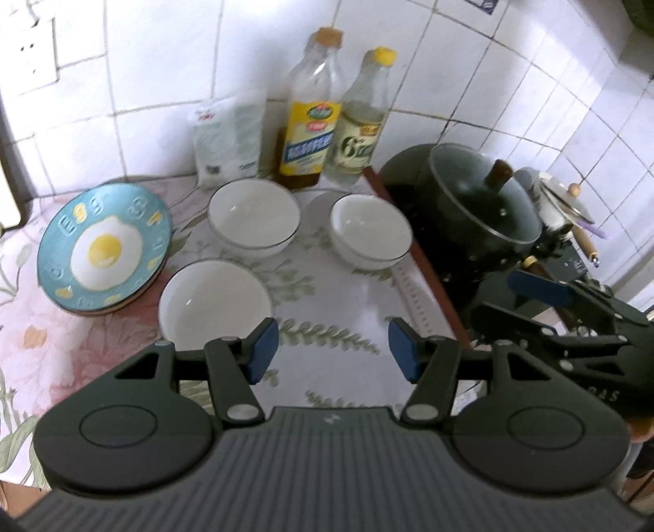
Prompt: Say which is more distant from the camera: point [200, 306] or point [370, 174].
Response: point [370, 174]

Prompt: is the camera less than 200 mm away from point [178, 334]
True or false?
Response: False.

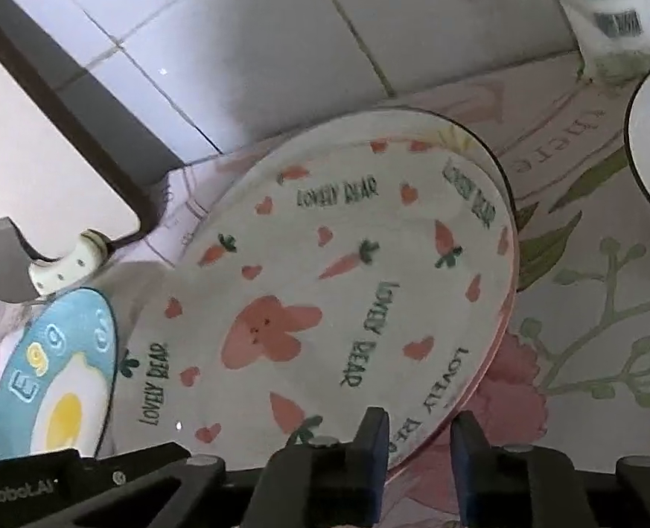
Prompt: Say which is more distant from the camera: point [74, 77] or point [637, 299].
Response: point [74, 77]

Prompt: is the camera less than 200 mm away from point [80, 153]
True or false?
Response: False.

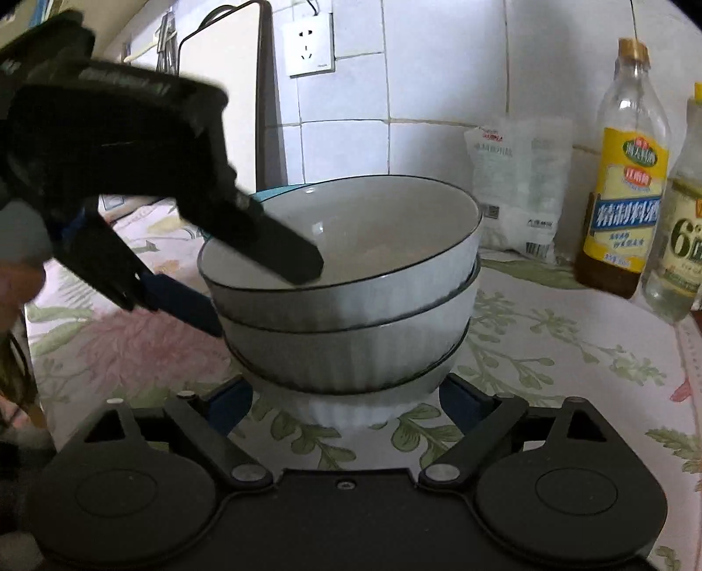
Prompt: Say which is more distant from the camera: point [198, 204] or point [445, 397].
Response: point [445, 397]

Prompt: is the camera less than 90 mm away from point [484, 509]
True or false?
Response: True.

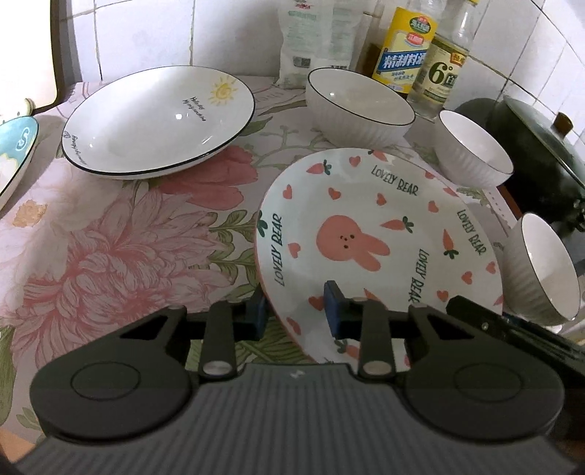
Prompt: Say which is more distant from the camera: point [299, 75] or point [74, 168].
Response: point [299, 75]

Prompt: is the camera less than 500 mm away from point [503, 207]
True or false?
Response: True.

